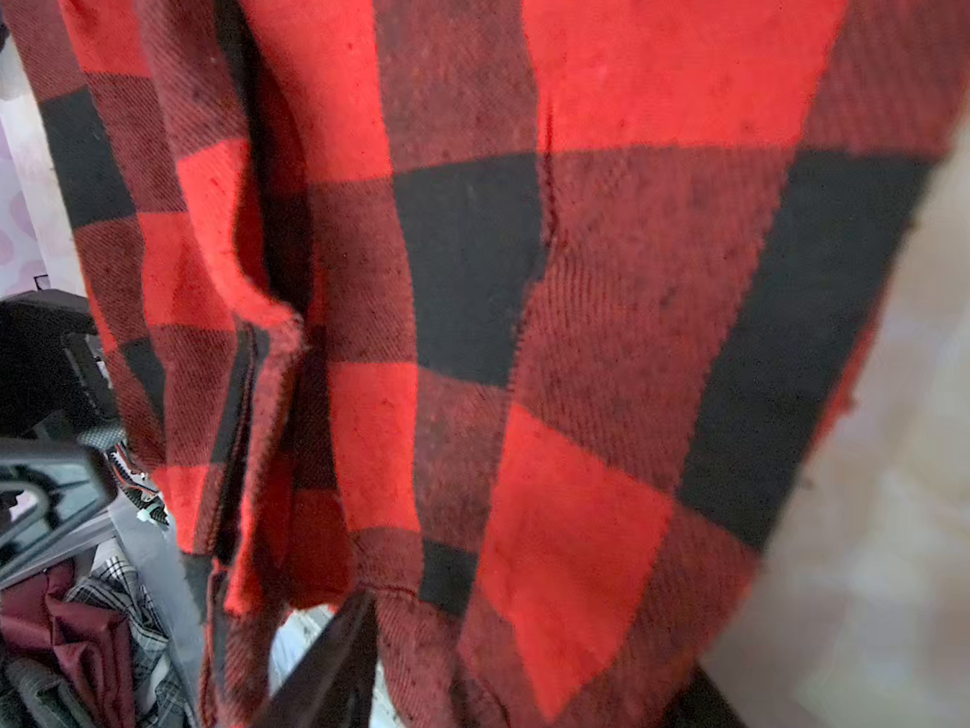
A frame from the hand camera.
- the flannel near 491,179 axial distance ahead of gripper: 0.02 meters
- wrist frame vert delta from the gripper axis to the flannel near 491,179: 0.07 meters up
